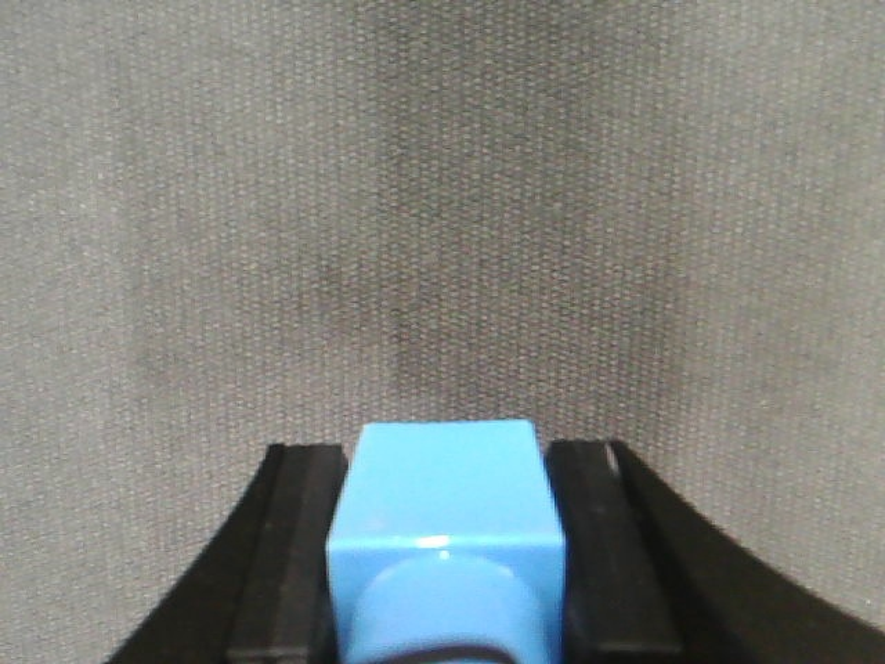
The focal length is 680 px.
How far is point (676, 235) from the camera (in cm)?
15.5
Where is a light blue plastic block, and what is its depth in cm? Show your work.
Location: (447, 542)
Edges: (328, 542), (564, 542)
Span in pixels = 564 - 328 = 236 px
Actual span ≈ 2.8 cm
Distance = focal length · actual span / span in pixels = 680 · 2.8 / 236 = 8.1 cm
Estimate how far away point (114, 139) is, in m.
0.158
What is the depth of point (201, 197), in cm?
15.8
